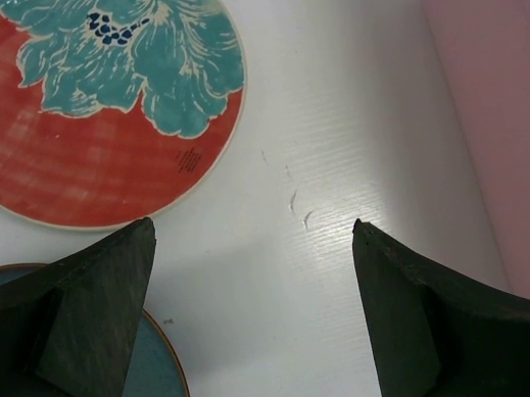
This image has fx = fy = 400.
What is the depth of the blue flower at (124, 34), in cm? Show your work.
True size ≈ 18.2 cm
Edges: (1, 12), (241, 56)
Apparent size = √((241 - 1)² + (56 - 12)²) = 244 px
Distance = focal length · true size / apparent size = 400 · 18.2 / 244 = 29.8 cm
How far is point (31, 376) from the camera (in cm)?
7.2
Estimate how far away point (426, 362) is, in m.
0.08
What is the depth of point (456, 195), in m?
0.30
